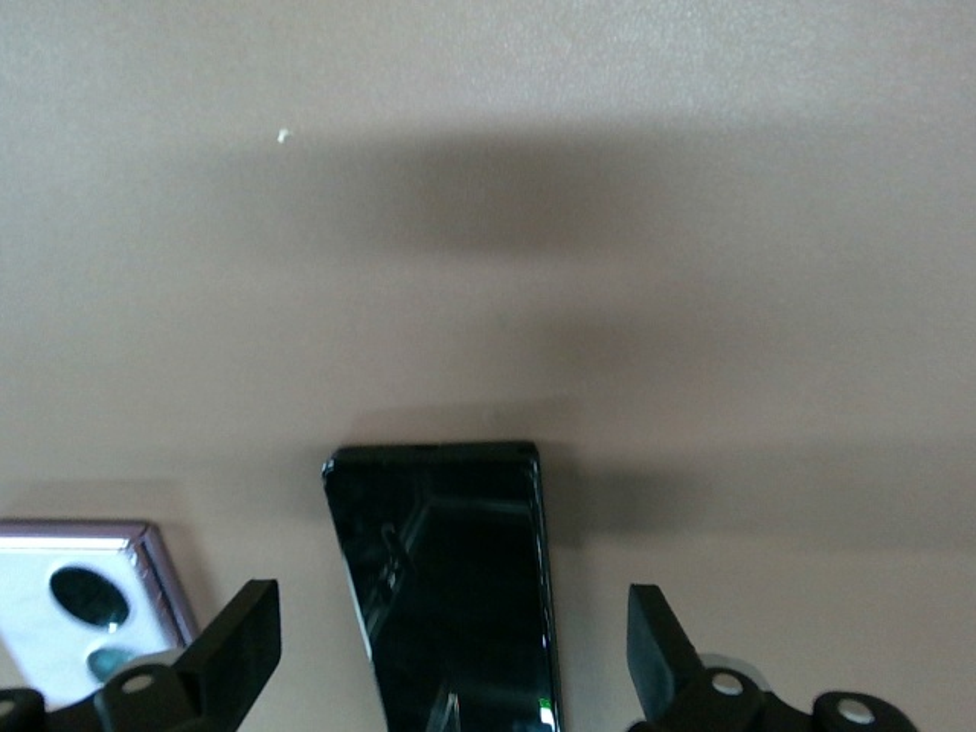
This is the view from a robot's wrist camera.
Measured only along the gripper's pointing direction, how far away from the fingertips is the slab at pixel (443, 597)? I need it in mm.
41 millimeters.
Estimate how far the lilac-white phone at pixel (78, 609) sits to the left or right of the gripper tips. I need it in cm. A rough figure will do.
Left: 15 centimeters.
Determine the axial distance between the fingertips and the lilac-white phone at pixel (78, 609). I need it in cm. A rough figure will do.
6 centimeters.
